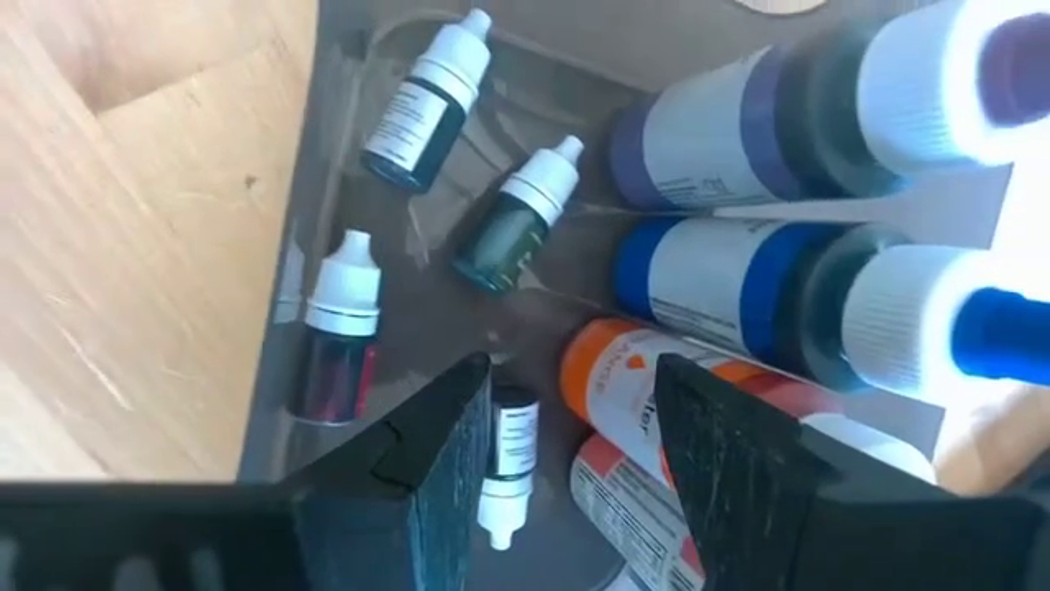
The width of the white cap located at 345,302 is 0.014 metres.
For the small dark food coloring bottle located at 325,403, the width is 0.017 metres.
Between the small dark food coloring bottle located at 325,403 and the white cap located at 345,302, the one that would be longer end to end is the small dark food coloring bottle.
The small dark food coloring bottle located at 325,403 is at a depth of 0.132 metres.
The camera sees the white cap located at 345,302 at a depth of 0.131 metres.
